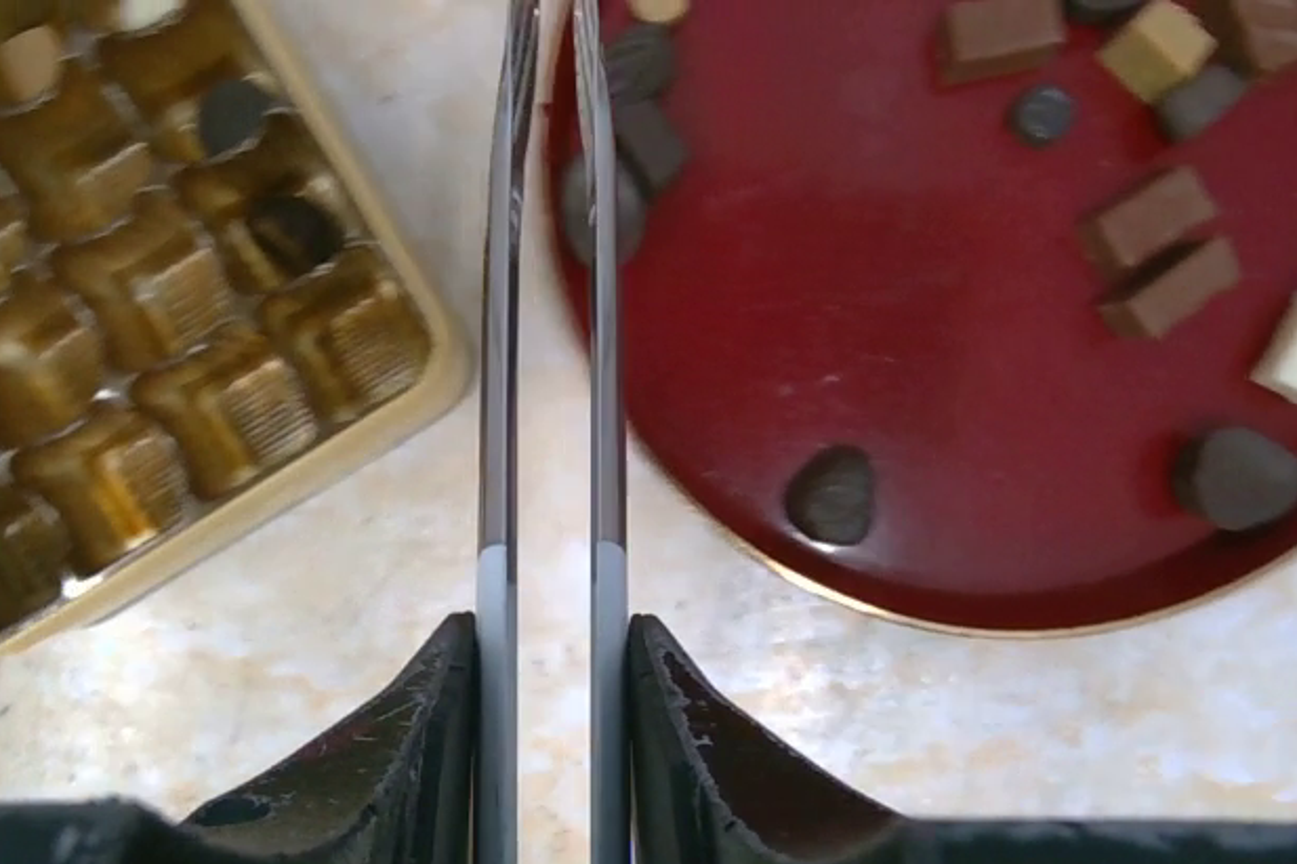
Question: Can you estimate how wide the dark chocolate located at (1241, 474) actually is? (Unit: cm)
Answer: 3.7

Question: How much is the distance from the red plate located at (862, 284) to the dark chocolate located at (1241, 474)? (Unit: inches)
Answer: 5.2

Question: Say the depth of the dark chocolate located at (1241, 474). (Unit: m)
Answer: 0.282

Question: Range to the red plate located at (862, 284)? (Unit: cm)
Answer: 30.1

